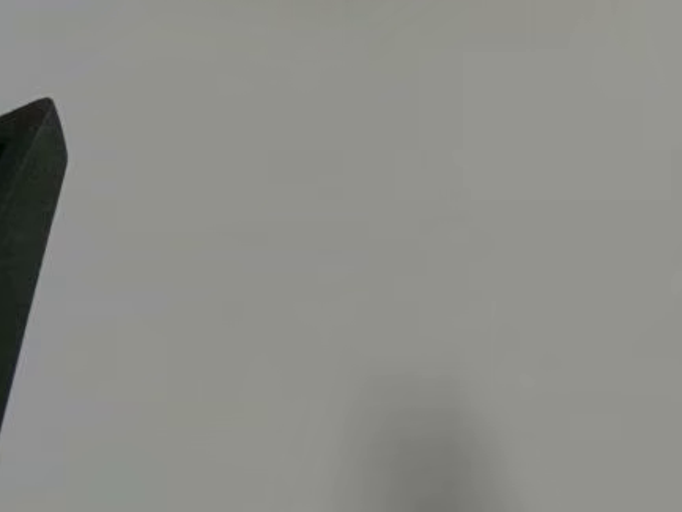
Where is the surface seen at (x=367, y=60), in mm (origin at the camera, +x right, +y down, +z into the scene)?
(8, -58, 297)

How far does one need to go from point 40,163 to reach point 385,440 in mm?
114

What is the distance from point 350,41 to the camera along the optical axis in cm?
30.3

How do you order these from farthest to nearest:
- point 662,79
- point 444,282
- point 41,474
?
point 662,79
point 444,282
point 41,474

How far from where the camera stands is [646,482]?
7.85 inches

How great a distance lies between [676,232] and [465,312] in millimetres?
59

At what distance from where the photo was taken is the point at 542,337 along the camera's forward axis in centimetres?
22.5

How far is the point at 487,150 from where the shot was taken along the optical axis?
0.267m

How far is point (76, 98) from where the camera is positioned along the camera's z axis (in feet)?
0.943

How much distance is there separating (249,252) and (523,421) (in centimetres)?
7.7

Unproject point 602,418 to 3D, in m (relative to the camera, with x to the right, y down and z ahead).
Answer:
(0.054, 0.033, 0.210)

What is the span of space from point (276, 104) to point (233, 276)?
65 mm

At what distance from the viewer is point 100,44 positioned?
304 mm

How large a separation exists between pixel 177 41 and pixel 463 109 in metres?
0.090

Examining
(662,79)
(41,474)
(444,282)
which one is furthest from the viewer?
(662,79)

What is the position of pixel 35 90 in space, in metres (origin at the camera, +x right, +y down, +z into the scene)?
(-0.087, -0.048, 0.290)

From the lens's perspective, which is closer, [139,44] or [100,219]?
[100,219]

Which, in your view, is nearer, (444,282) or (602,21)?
(444,282)

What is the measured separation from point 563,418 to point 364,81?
12.1cm

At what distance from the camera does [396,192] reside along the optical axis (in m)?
0.258

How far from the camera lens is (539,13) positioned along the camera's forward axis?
312 mm

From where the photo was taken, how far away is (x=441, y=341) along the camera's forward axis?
0.225 meters
